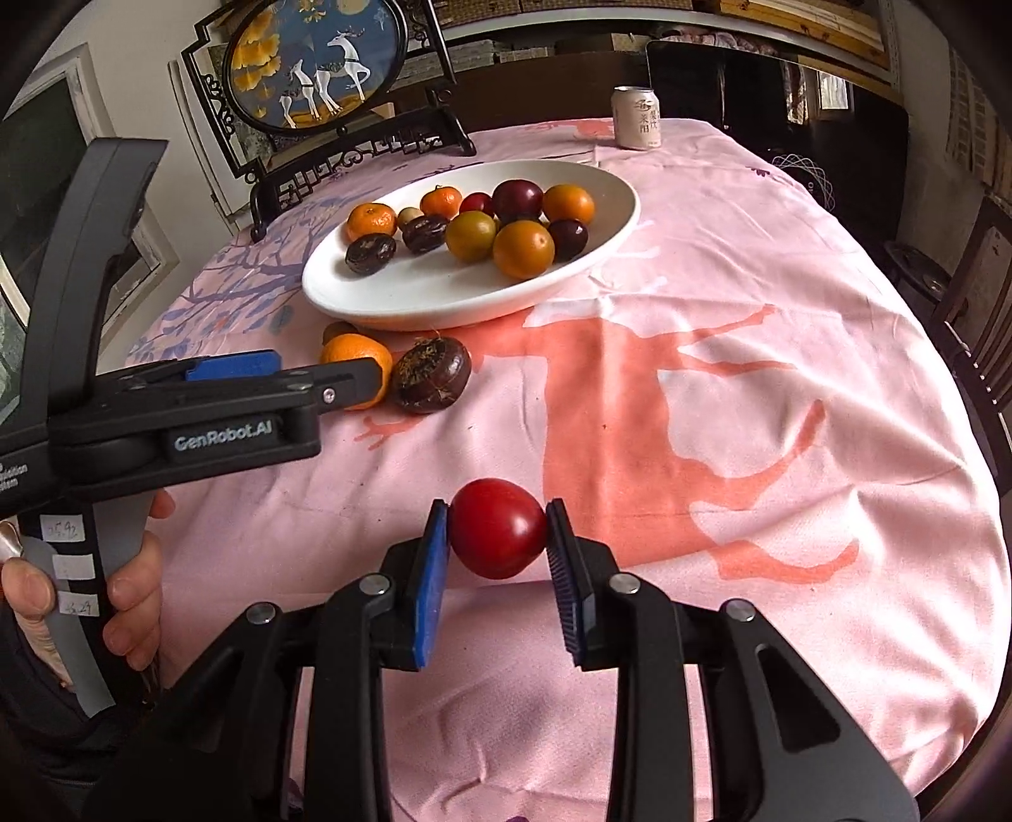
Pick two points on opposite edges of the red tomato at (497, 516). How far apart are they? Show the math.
Physical span ≈ 3.0 cm
Endpoints: (497, 478), (497, 578)
Apparent span = 578 - 478 = 100 px
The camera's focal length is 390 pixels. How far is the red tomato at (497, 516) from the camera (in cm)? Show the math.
Distance = focal length * physical span / apparent span = 390 * 3.0 / 100 = 11.7 cm
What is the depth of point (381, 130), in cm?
49.4
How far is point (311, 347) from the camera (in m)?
0.25
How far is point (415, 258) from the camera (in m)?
0.28
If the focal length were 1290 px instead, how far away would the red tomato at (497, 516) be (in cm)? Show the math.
Distance = focal length * physical span / apparent span = 1290 * 3.0 / 100 = 38.7 cm
